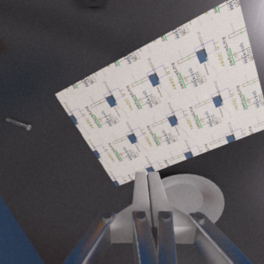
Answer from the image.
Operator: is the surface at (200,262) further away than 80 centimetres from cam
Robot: No
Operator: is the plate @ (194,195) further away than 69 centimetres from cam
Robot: No
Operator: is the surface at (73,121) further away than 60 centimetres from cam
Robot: No
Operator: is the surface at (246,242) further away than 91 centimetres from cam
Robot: No
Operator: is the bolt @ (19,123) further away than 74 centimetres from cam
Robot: No
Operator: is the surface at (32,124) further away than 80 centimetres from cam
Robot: No
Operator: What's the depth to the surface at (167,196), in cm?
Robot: About 41.4 centimetres
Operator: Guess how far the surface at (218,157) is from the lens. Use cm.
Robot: About 37.7 centimetres
